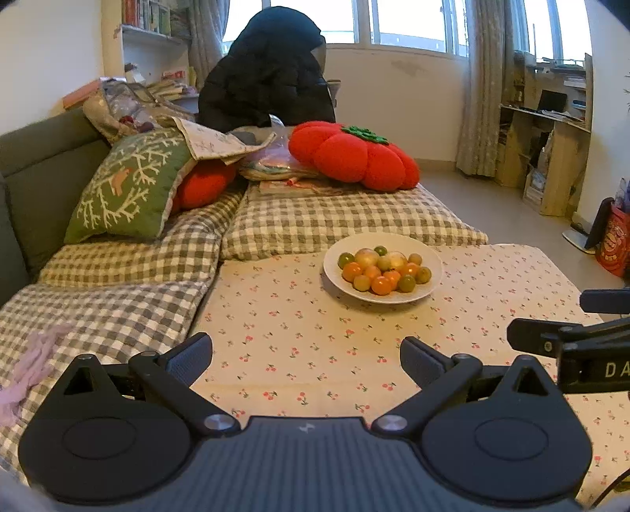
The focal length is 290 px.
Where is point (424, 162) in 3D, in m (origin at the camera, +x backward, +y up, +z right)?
(-2.391, 0.977, 1.082)

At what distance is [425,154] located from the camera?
2362mm

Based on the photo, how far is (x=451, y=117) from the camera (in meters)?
2.115

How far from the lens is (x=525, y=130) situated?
5.746ft

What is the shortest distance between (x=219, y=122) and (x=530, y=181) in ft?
7.054

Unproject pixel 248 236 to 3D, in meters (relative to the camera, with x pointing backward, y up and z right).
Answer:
(-0.598, 0.068, -0.118)

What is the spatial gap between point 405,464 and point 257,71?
1.488 metres

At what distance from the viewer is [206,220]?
2.117 ft

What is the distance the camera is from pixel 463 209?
1.701 metres

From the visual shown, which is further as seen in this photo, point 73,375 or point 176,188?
point 176,188

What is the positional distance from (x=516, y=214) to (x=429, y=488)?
2.190 metres

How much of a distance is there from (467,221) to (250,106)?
1.375m

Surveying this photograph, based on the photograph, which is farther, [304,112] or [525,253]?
[304,112]

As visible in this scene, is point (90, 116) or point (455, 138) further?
point (455, 138)

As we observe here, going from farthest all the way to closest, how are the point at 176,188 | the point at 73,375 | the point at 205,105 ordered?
the point at 205,105, the point at 176,188, the point at 73,375

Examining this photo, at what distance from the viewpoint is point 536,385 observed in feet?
0.210

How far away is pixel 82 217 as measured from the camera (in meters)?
0.561

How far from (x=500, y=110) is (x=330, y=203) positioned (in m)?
2.310

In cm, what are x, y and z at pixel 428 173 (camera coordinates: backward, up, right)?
(-231.0, 84.3, 107.7)

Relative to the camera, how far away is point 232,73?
1129mm

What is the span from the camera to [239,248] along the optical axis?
0.597 meters

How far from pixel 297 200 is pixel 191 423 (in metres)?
0.661

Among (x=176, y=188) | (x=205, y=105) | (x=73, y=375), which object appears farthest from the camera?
(x=205, y=105)
